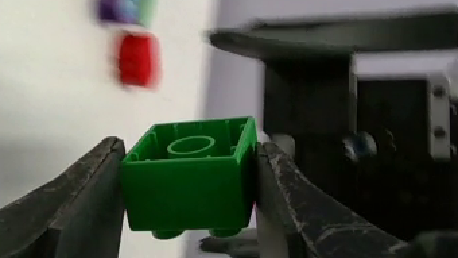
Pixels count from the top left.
Operator: After exchanging the positions of the red lego seen at (136, 47) and the green lego seen at (187, 176), would the camera see the green lego seen at (187, 176) as the more distant of the two?
Robot: Yes.
Operator: Would the red lego seen at (136, 47) be on the left or right hand side of a person facing the camera head-on?
Robot: Right.
Operator: If I tell someone to run a cable straight from the camera to one object, which needs more cable, the green lego seen at (187, 176) or the red lego seen at (136, 47)?
Robot: The red lego.
Operator: If x were measured leftward from the right edge, which of the red lego seen at (136, 47) and the image centre would have the higher x, the centre or the object?
Robot: The object.
